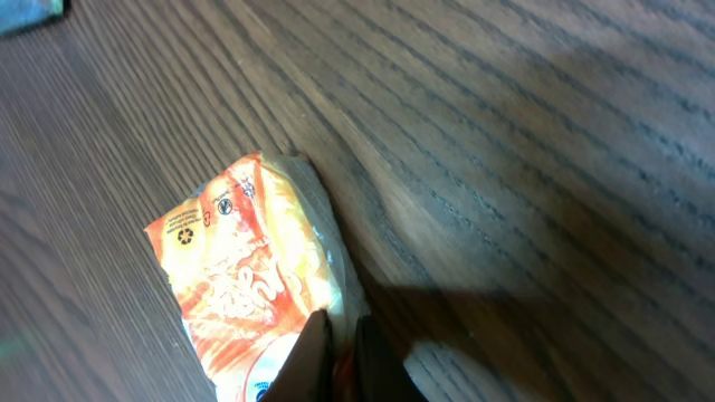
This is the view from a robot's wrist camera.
Input: What vertical offset, in the gripper frame, lies between the packet seen at (251, 255) and the gripper's approach axis?
Output: 0.016 meters up.
Input: how far till the fingertips are even with the packet seen at (251, 255)
Output: 0.011 meters.
Input: gripper has to go right for the packet seen at (251, 255)?
Output: No.
